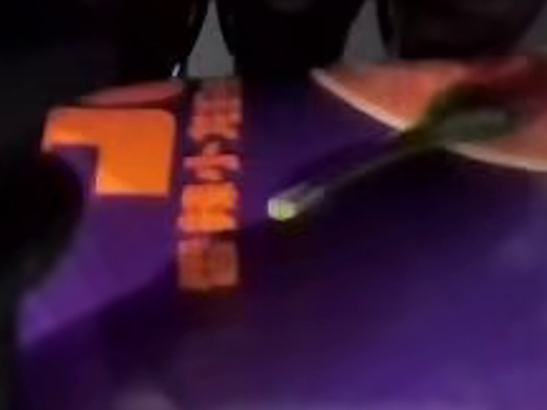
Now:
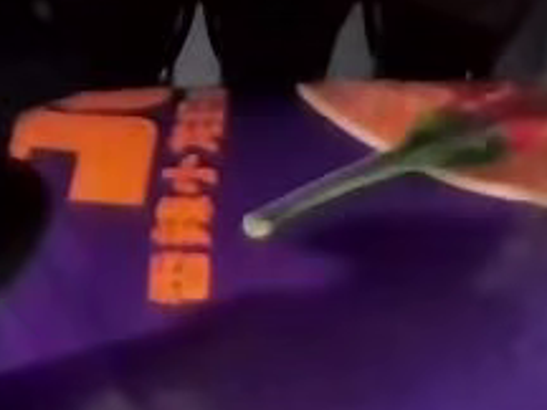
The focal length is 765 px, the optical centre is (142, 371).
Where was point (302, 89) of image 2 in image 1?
on the gripper
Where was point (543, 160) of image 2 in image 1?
moved
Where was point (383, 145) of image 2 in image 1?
moved
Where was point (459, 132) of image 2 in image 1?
on the gripper
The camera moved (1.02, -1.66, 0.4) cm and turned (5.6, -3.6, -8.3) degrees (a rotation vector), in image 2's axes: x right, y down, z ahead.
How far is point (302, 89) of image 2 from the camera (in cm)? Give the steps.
Same point in image 1: it moves with the camera, so can't triangulate
Estimated depth ≈ 8.3 cm
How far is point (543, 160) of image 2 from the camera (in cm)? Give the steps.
Same point in image 1: it moved, so can't triangulate
Estimated depth ≈ 7.4 cm
